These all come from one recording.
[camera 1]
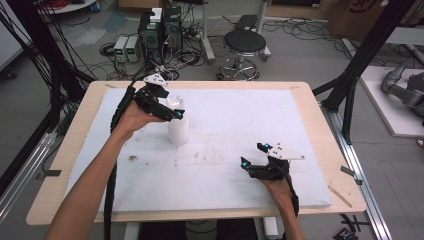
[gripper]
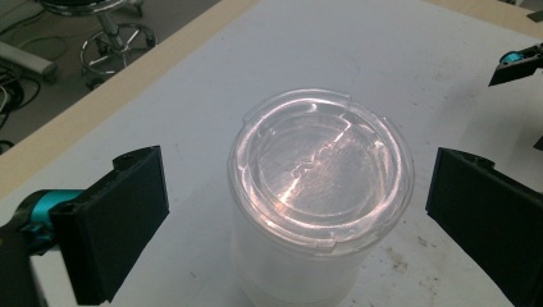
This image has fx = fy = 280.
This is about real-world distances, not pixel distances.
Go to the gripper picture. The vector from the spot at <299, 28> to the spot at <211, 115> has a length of 19.5 cm.
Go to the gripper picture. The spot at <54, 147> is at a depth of 31.6 cm.
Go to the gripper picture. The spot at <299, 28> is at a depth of 40.3 cm.
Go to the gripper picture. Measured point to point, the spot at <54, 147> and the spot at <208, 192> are 19.9 cm apart.
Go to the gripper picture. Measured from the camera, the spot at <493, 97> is 33.6 cm away.
